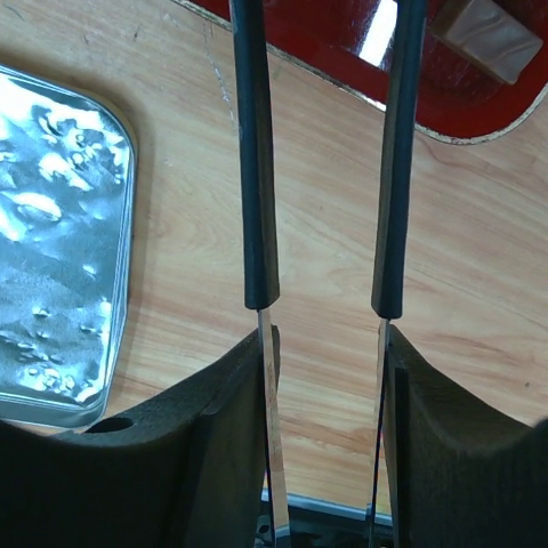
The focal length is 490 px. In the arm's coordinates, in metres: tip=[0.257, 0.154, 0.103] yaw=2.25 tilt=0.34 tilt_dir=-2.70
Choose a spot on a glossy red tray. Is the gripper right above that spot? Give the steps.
Glossy red tray: at (329, 34)
Where the gripper would land: (318, 217)
Offset right in the image ≈ 0.005 m
Offset up in the image ≈ 0.077 m
Image right, in the arm's axes = (cos(yaw), sin(yaw)) = (cos(2.25), sin(2.25)) = (-0.628, 0.778)
Image up, in the arm's axes = (-sin(yaw), cos(yaw)) = (-0.778, -0.628)
Move = offset right × image right + offset up × image up = 0.005 × (-0.628, 0.778) + 0.077 × (-0.778, -0.628) = (-0.063, -0.044) m
Target = tip + move = (0.257, 0.154) + (-0.063, -0.044) = (0.194, 0.110) m
Length of the move = √((-0.063)² + (-0.044)²) = 0.077 m
Lined up (within 0.02 m)? 0.077 ≥ 0.02, so no
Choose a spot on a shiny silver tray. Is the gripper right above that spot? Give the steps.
Shiny silver tray: at (3, 154)
Where the gripper would land: (318, 217)
Offset right in the image ≈ -0.125 m
Offset up in the image ≈ 0.034 m
Image right, in the arm's axes = (cos(yaw), sin(yaw)) = (cos(2.25), sin(2.25)) = (-0.628, 0.778)
Image up, in the arm's axes = (-sin(yaw), cos(yaw)) = (-0.778, -0.628)
Move = offset right × image right + offset up × image up = -0.125 × (-0.628, 0.778) + 0.034 × (-0.778, -0.628) = (0.052, -0.119) m
Target = tip + move = (0.257, 0.154) + (0.052, -0.119) = (0.309, 0.035) m
Length of the move = √(0.052² + (-0.119)²) = 0.130 m
Lined up (within 0.02 m)? 0.130 ≥ 0.02, so no
